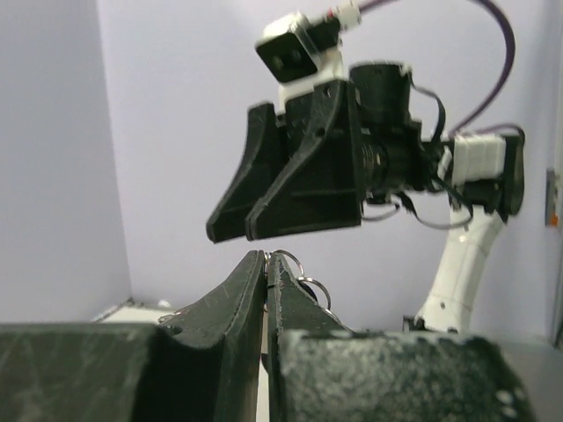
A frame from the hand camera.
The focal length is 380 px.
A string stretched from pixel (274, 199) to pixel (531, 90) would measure 74.2 centimetres.
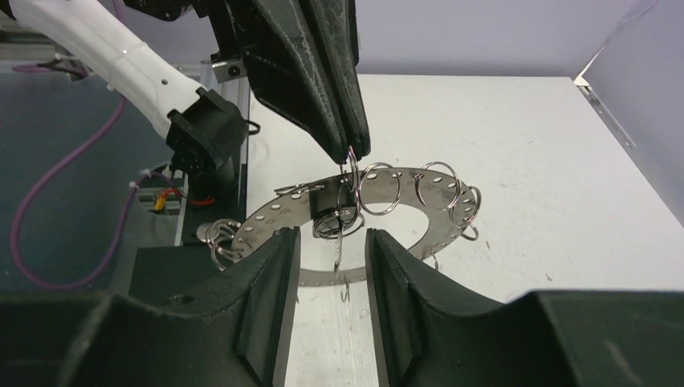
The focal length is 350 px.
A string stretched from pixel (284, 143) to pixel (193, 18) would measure 27.5 centimetres.
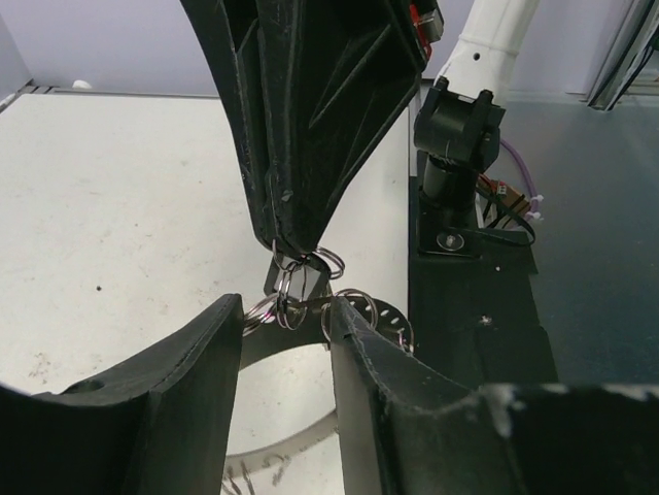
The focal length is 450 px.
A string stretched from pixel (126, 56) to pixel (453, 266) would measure 70.5 centimetres.
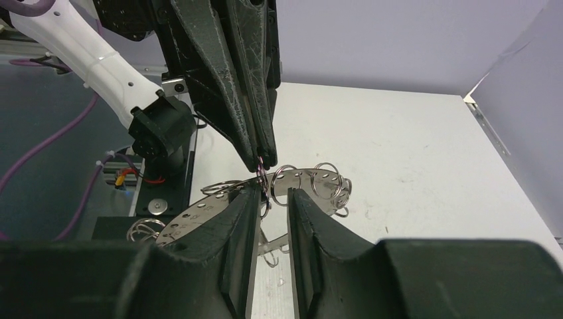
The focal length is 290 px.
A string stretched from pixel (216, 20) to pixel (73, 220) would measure 44.1 centimetres.
